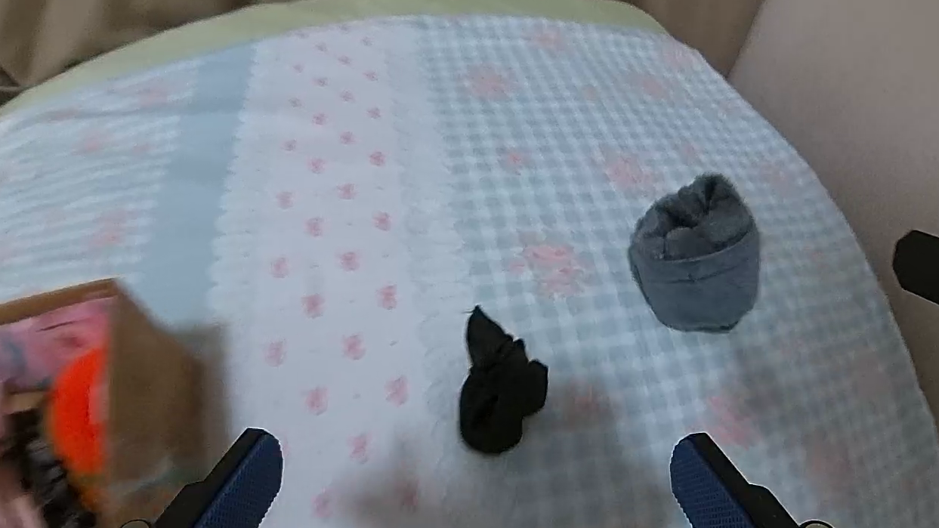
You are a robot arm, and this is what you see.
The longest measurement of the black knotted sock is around 6 centimetres.
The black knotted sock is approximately 4 centimetres in width.
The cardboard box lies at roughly 18 centimetres from the camera.
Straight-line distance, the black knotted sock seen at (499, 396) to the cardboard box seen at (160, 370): 17 centimetres.
